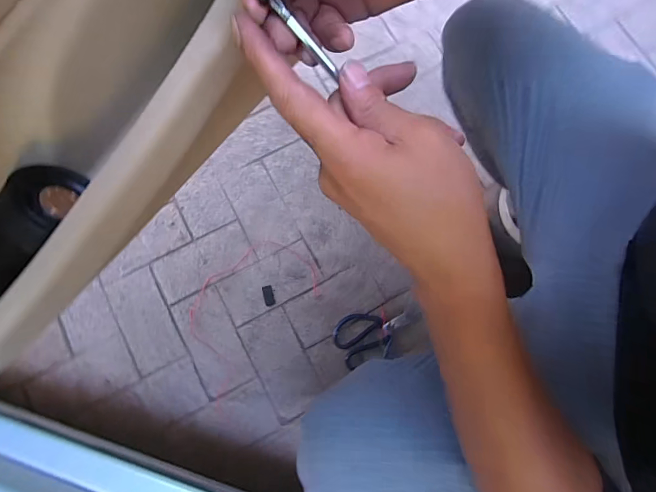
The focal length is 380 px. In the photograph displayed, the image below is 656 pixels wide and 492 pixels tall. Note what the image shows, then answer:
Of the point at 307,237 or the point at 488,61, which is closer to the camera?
the point at 488,61

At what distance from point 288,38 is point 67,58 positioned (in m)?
0.15

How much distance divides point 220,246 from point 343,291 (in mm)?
270

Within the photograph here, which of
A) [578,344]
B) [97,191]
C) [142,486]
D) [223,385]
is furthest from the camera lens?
[223,385]

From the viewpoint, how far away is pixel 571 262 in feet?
1.30

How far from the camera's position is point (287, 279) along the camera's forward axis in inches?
30.70

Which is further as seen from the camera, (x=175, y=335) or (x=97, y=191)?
(x=175, y=335)

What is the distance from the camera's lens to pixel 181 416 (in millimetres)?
731

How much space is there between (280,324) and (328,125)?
0.62 meters

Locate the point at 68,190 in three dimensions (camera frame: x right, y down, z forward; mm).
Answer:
(-189, -40, 278)

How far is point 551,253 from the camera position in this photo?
16.00 inches

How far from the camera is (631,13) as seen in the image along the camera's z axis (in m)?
0.94

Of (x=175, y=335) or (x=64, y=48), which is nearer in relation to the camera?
(x=64, y=48)

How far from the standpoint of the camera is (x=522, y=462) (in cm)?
21.0

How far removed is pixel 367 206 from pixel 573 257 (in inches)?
12.26

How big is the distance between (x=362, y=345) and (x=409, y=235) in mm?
586

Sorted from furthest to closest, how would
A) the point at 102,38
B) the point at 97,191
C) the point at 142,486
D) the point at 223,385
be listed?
the point at 223,385
the point at 142,486
the point at 102,38
the point at 97,191

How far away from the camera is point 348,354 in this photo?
0.74 meters

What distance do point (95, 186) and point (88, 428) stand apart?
668 millimetres

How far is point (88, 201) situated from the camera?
8.93 inches

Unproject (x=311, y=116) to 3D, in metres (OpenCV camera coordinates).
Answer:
(-0.008, -0.063, 0.185)

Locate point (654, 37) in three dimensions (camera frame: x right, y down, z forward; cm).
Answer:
(80.0, -51.1, 93.9)

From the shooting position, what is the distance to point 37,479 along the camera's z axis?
452 millimetres
